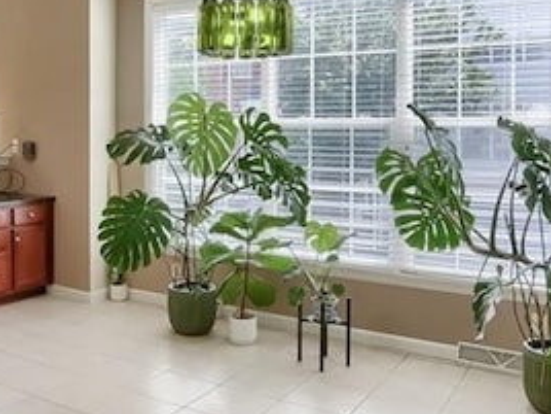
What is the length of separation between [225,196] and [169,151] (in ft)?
1.63

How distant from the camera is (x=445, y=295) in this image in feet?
13.8

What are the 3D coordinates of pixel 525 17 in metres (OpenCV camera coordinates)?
(1.34, -1.05, 3.89)

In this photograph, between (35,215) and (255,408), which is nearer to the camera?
(255,408)

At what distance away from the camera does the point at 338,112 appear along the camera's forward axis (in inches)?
174

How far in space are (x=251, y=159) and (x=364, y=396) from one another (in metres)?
1.48

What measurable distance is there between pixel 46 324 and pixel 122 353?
809 millimetres

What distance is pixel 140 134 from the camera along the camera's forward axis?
4460 mm

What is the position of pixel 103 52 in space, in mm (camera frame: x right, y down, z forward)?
(-1338, -1201, 5029)

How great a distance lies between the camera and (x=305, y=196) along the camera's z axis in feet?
13.7

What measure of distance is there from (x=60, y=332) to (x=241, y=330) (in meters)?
1.19

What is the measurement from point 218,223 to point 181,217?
16.7 inches

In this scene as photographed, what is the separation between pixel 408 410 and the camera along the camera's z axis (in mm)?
3456

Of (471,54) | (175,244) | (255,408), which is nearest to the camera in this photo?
(255,408)

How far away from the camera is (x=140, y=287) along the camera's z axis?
17.2 feet

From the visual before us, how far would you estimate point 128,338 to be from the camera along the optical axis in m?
4.31

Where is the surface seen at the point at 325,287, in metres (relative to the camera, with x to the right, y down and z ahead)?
(0.28, 0.48, 4.30)

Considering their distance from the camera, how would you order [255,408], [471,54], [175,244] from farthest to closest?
[175,244] → [471,54] → [255,408]

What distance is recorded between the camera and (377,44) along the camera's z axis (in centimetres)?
428

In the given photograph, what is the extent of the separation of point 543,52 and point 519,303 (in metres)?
1.38

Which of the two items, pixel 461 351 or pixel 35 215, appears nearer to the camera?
pixel 461 351

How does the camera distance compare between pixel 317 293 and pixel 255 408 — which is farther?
pixel 317 293

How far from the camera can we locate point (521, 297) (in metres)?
4.04
